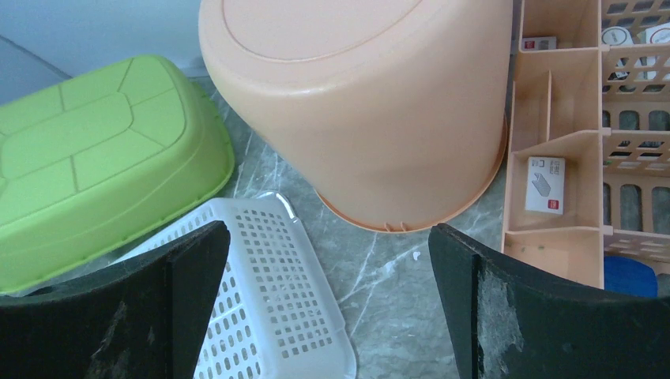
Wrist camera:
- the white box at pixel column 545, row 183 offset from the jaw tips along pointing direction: 0.123 metres.
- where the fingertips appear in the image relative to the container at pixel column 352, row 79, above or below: Below.
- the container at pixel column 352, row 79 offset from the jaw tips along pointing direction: 0.072 metres.
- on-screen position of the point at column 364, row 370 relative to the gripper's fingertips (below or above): Below.
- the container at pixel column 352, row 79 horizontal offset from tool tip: Right: 0.011 metres.
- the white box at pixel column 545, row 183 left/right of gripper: Right.
